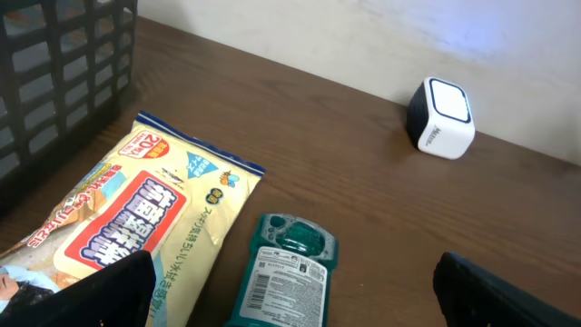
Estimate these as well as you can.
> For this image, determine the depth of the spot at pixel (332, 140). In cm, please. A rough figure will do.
44 centimetres
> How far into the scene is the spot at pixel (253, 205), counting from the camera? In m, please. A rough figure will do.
0.30 metres
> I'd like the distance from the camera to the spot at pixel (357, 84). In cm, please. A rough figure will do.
60 centimetres
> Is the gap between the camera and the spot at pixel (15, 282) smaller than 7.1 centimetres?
no
